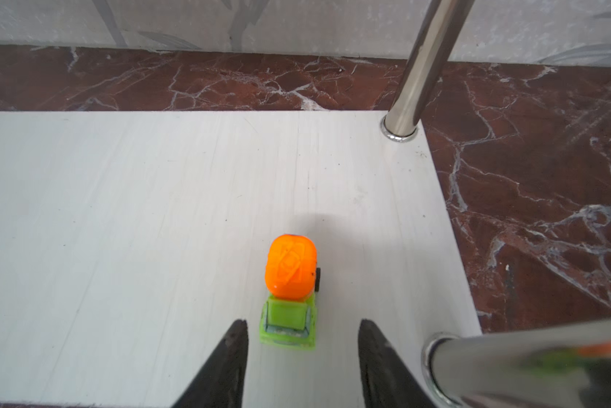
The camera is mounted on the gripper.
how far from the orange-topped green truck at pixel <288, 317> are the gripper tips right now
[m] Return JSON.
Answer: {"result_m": 0.023}
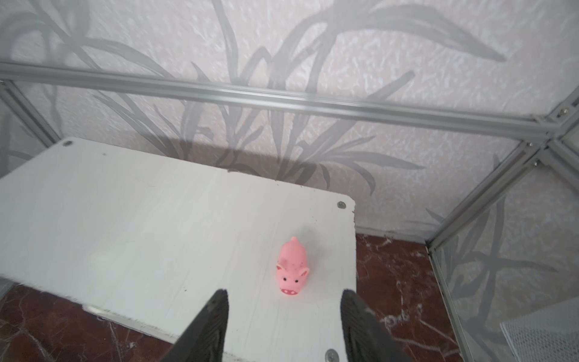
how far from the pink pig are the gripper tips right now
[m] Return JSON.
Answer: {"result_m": 0.107}
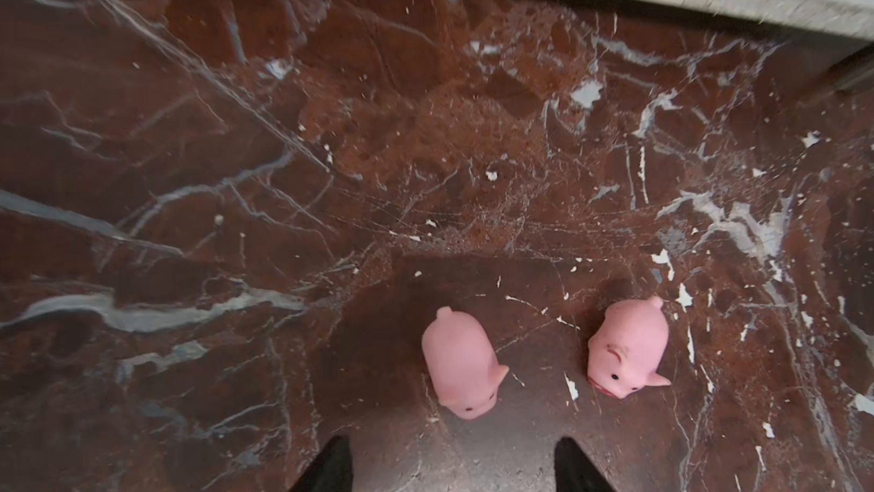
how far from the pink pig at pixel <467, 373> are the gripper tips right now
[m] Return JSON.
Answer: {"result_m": 0.062}
